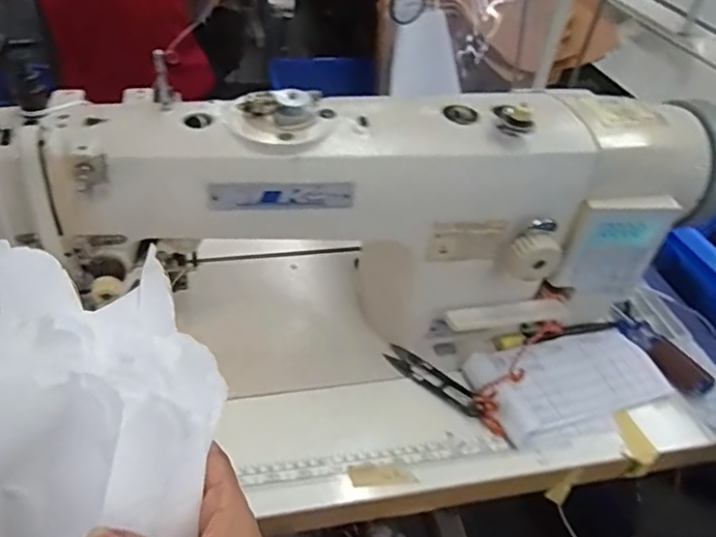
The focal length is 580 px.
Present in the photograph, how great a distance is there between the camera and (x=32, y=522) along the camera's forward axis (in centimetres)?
28.1

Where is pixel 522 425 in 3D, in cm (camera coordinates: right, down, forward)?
(13.8, 13.2, 49.2)

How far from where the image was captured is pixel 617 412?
52.6 cm

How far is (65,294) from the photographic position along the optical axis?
1.003 feet

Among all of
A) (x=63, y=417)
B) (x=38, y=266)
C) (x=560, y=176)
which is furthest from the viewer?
(x=560, y=176)

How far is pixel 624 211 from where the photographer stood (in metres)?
0.472

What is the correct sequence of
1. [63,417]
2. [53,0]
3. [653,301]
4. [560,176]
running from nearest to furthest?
[63,417] < [560,176] < [653,301] < [53,0]

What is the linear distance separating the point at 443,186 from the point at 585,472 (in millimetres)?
272

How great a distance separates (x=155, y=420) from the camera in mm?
299

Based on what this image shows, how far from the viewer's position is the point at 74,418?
10.87 inches

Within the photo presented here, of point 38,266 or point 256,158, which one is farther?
point 256,158

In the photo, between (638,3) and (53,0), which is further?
(53,0)

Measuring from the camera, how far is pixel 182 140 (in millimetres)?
389

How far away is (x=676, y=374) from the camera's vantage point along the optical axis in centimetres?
54.8

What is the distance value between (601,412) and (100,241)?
0.443 metres

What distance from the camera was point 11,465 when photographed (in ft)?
0.884

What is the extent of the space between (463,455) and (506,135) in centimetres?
25.9

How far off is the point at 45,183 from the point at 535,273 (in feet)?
1.222

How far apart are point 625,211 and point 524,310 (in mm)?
117

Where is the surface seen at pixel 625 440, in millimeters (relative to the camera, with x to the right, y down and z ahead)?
(229, 148, 506)

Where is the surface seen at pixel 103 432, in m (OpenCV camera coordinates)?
(-0.125, 0.081, 0.277)

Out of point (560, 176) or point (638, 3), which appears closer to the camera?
point (560, 176)

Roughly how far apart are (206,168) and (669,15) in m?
1.041
